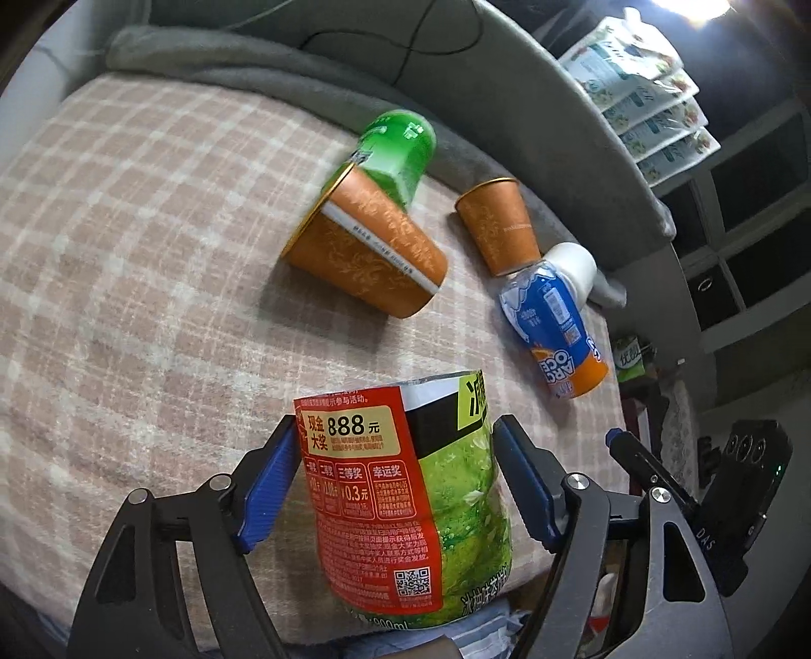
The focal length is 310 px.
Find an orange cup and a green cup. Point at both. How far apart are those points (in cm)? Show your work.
Orange cup: at (356, 239), depth ≈ 14.6 cm
Green cup: at (395, 147), depth ≈ 19.0 cm
Gap in the image plane ≈ 8.6 cm
Depth gap = 19.0 - 14.6 = 4.4 cm
Distance = √(gap in the image plane² + depth gap²) = √(8.6² + 4.4²) = 9.7 cm
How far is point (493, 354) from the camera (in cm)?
25.7
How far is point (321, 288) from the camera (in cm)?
18.7
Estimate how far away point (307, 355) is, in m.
0.166
